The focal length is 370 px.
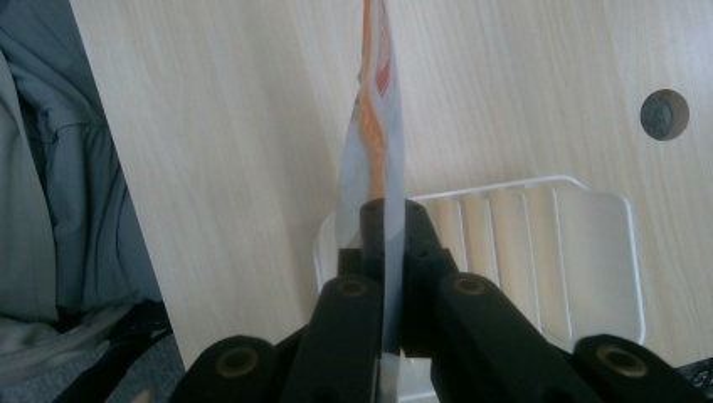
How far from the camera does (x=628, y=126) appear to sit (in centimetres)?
35.2

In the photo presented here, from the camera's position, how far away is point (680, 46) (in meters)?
0.348

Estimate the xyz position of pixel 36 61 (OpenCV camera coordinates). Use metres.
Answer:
(-0.317, -0.139, 0.361)

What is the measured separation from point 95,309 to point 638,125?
62.2 centimetres

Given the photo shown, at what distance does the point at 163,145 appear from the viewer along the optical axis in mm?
334

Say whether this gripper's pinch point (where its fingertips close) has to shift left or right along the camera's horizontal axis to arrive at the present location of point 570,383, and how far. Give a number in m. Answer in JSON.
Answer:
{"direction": "right", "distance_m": 0.020}

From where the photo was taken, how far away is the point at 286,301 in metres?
0.345

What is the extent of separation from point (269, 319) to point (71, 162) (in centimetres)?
24.9

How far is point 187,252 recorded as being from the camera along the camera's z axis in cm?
33.9

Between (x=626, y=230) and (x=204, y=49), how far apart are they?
0.379 meters

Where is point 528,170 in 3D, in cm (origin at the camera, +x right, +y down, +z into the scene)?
(16.6, -3.0, 35.0)

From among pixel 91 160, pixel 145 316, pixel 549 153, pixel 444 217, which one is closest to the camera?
pixel 444 217

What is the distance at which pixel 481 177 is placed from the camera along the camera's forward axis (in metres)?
0.349

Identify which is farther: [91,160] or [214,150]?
[91,160]

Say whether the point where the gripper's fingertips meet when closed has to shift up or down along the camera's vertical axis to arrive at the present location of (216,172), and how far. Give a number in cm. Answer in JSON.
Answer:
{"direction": "up", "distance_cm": 3.3}

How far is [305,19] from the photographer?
33.4cm

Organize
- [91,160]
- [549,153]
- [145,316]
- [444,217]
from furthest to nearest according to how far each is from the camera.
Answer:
[145,316] > [91,160] > [549,153] > [444,217]

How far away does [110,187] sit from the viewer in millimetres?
389

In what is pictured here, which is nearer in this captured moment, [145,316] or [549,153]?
[549,153]

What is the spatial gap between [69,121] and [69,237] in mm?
115

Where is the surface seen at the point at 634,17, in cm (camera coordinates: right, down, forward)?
(26.5, -17.5, 34.5)

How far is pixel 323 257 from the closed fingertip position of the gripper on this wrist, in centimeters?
23.9

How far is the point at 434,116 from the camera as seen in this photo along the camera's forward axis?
13.53 inches

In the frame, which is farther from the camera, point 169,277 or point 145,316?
point 145,316

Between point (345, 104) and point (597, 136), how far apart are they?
0.245 meters

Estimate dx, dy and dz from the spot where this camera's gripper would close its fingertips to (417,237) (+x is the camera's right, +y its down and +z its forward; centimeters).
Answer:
(0.6, 0.2, -2.2)
